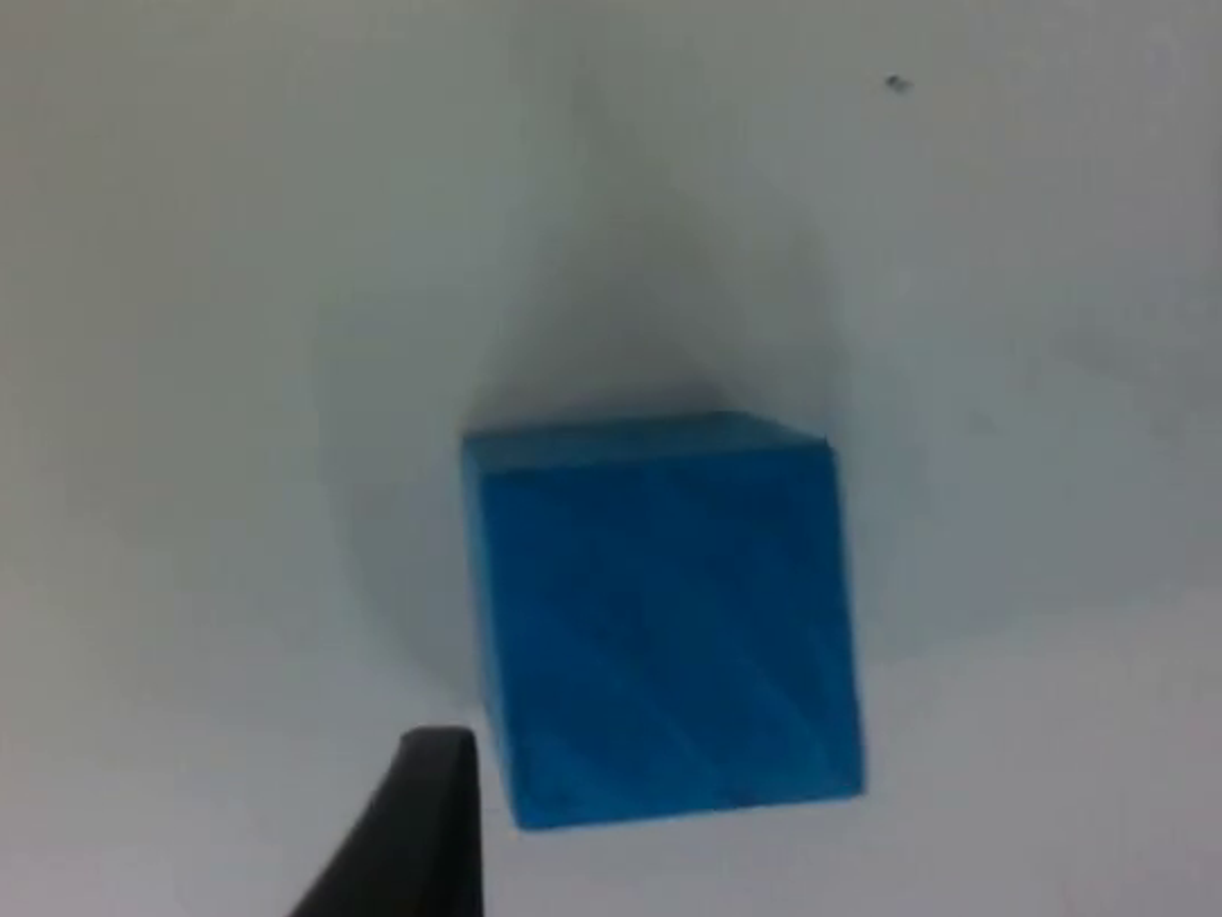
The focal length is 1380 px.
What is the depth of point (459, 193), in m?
0.234
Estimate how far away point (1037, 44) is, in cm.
24.0
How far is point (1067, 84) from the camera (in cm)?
24.1
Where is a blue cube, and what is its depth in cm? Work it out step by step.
Position in the image: (660, 613)
Endpoints: (484, 633), (849, 599)
Apparent size = √((849 − 484)² + (633 − 599)²) = 367 px
Real size ≈ 4.9 cm
Distance = focal length × real size ÷ apparent size = 1380 × 4.9 ÷ 367 = 18.4 cm
